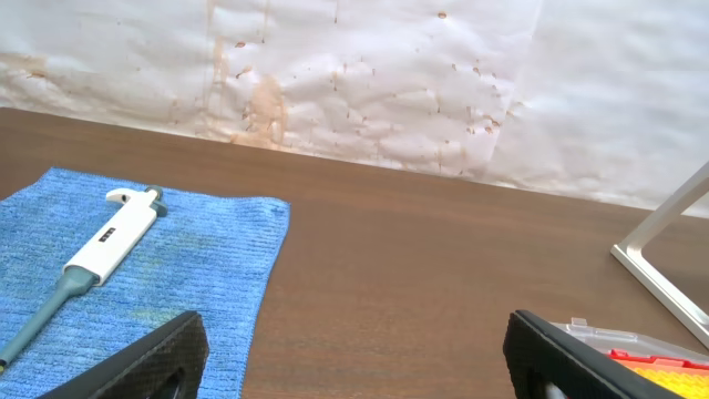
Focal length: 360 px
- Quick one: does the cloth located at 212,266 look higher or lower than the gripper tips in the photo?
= higher
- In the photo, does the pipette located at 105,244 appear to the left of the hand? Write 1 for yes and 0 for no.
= 1
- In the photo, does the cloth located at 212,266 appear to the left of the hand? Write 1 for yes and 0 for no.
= 1
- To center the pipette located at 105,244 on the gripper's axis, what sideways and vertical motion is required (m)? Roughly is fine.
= 0.23 to the left / 0.10 down
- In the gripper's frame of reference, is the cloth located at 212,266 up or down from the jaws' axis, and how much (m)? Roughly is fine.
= 0.13 down
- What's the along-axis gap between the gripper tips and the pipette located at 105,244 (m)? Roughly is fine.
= 0.18
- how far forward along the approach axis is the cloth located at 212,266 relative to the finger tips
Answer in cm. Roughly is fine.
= 20
